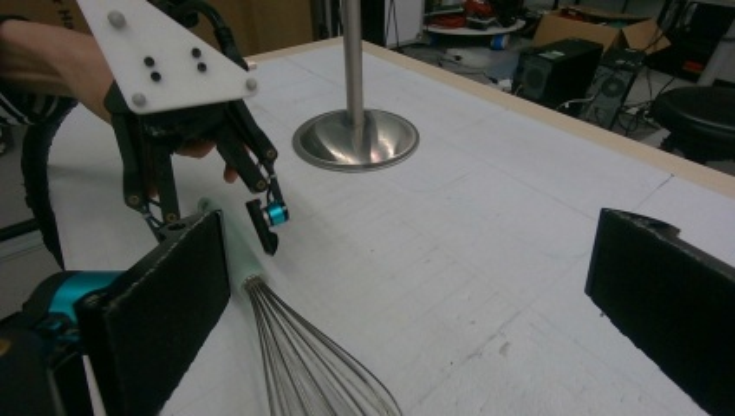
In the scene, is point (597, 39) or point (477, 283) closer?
point (477, 283)

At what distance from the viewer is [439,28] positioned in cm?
267.7

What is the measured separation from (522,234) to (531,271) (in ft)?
0.133

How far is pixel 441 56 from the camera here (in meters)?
2.620

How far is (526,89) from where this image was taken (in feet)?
5.472

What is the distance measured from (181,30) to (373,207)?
0.211 m

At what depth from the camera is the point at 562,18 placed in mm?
2271

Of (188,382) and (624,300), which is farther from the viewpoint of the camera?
(188,382)

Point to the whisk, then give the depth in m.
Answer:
[304, 356], 0.231 m

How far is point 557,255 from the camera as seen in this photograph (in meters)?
0.293

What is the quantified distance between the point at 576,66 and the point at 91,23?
1.829 metres

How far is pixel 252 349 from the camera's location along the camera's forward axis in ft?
0.772

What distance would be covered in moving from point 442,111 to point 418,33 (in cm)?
236.7

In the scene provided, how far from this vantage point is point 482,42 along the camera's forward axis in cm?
280.8

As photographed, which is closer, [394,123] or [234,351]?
[234,351]

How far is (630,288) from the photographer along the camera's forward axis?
0.260ft

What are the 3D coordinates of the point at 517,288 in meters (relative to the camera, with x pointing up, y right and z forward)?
(-0.058, 0.107, 0.269)

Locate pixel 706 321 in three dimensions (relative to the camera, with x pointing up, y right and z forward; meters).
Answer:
(-0.019, 0.058, 0.064)
